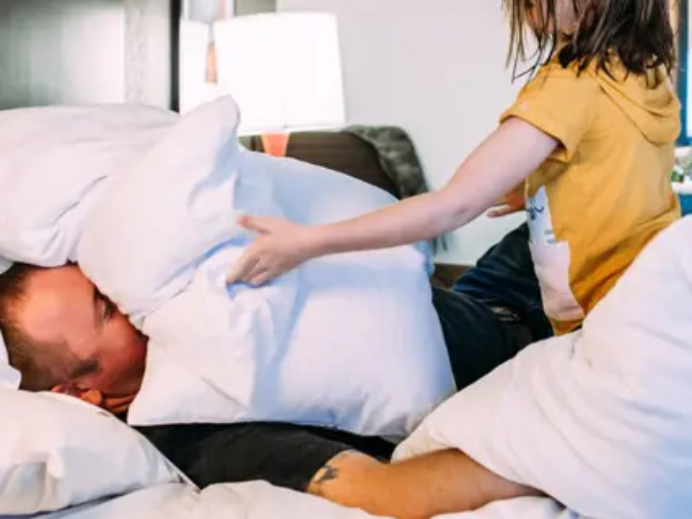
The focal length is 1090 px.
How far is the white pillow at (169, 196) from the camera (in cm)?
120.3
